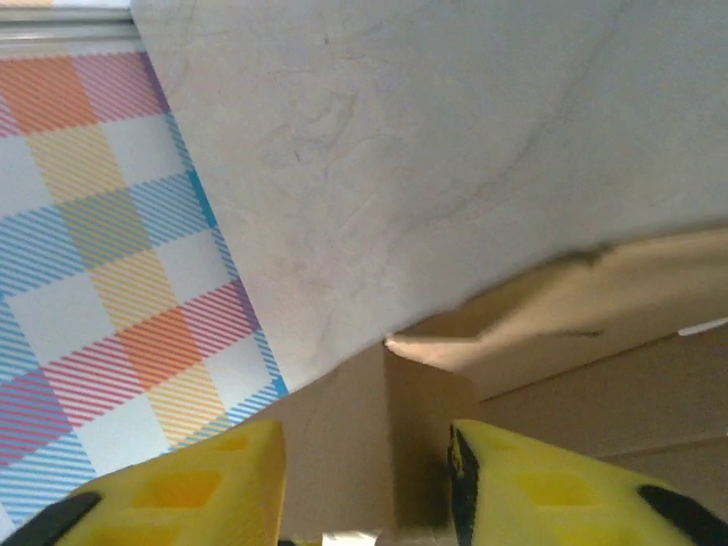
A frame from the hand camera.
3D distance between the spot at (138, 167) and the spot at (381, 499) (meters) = 0.64
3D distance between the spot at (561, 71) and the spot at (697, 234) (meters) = 0.11
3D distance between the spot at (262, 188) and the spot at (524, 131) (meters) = 0.31
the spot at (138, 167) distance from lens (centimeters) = 61
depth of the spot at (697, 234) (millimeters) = 234
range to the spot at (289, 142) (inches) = 17
